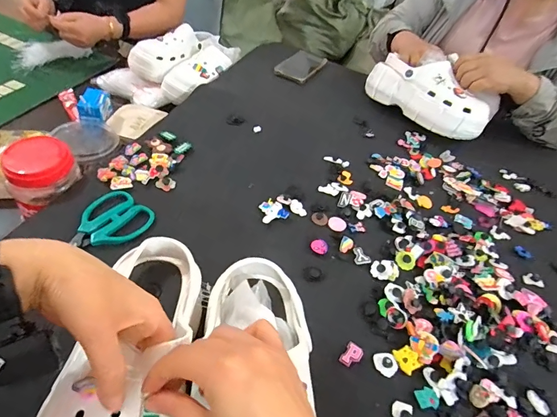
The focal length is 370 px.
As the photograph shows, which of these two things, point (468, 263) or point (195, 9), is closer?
point (468, 263)

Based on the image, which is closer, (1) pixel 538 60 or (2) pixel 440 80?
(2) pixel 440 80

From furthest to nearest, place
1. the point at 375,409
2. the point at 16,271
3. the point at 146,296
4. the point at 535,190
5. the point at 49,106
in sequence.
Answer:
the point at 49,106
the point at 535,190
the point at 375,409
the point at 146,296
the point at 16,271

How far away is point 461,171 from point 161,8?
2.899ft

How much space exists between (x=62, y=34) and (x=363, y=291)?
907mm

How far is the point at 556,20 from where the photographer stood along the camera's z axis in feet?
2.687

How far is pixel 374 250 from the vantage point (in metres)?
0.528

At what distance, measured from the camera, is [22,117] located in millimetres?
770

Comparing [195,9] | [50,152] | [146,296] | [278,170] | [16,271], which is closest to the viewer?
[16,271]

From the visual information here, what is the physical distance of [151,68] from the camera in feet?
2.790

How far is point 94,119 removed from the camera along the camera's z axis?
0.667 meters

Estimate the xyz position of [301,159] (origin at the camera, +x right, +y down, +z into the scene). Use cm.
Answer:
(4.0, -8.6, 64.1)

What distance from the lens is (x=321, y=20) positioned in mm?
2078

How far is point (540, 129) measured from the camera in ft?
2.527

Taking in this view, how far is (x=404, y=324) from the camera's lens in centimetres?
43.5

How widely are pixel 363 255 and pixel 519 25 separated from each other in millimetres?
720

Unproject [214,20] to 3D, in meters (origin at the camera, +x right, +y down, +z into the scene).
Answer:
(-0.236, -0.688, 1.328)

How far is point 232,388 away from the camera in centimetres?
21.1

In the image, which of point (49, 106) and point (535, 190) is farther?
point (49, 106)

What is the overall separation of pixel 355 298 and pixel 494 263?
228mm

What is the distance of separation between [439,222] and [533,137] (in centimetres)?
40.0

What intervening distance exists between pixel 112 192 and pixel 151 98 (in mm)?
431

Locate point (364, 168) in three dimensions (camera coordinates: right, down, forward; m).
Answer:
(0.153, -0.072, 0.661)
